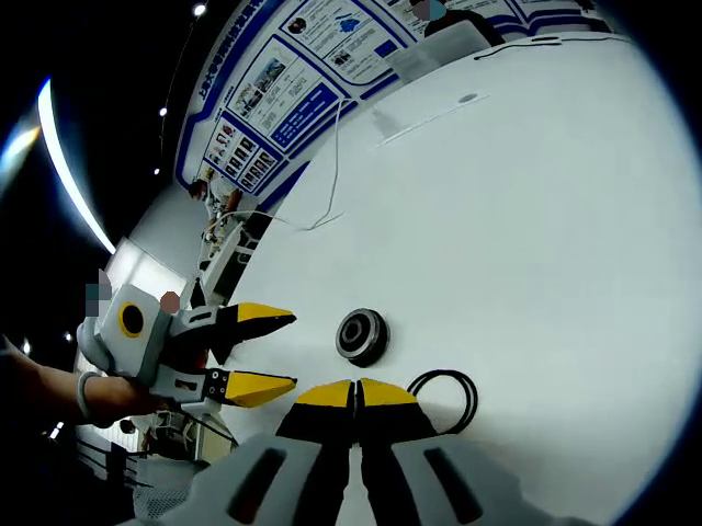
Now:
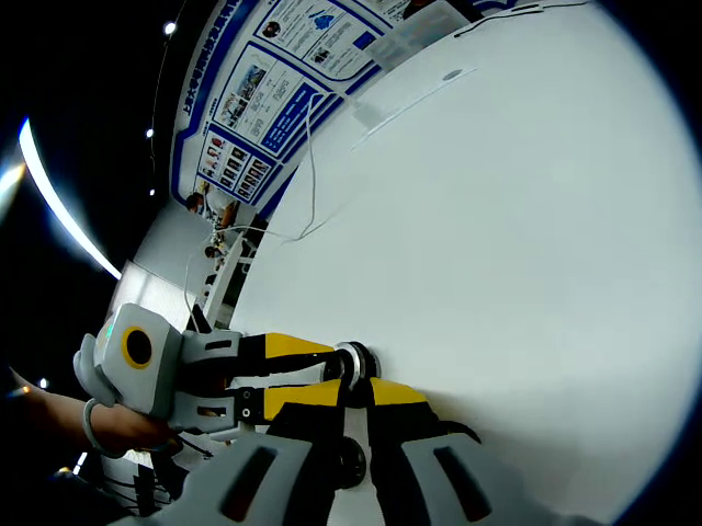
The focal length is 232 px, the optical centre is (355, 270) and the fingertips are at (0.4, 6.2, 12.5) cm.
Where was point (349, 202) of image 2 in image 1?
[365, 198]
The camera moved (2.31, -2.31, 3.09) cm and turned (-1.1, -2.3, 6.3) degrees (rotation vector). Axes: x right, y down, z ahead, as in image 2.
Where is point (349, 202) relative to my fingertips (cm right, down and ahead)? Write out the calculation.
In image 1: (365, 198)
Lens distortion: small
Corrected for the turn = (365, 198) rotated by (1.1, 2.3, -6.3) degrees = (366, 192)
Disparity in x = 366 - 349 = 17 px
Pixels from centre = 366 - 355 = 11 px
Depth = (focal length · move right - pixels from centre · move ahead) / disparity = (232 · 2.31 - 11 · 3.09) / 17 = (535.92 - 33.99) / 17 = 501.93 / 17 = 29.5 cm
Right of the camera ≈ -0.8 cm
Down from the camera ≈ -9.0 cm
Offset = (right, down, depth) - fingertips = (-0.8, -9.0, 29.5) - (0.4, 6.2, 12.5) = (-1.2, -15.2, 17.0) cm
Between the fingers? no
